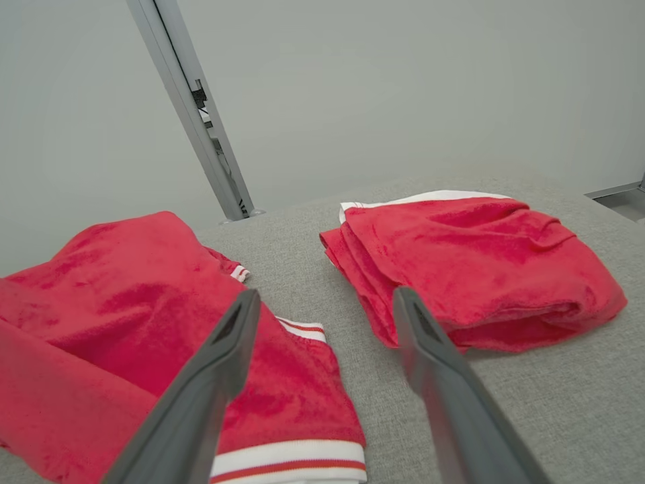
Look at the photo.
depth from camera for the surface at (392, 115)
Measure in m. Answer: Roughly 0.65 meters from the viewpoint.
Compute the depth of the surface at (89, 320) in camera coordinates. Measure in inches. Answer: 8 inches.
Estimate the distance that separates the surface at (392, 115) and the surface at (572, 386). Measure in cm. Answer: Best guess: 58 centimeters.
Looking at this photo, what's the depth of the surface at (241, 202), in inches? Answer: It's roughly 28 inches from the lens.
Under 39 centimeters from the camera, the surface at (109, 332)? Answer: yep
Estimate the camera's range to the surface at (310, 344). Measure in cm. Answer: It's roughly 20 centimeters from the lens.
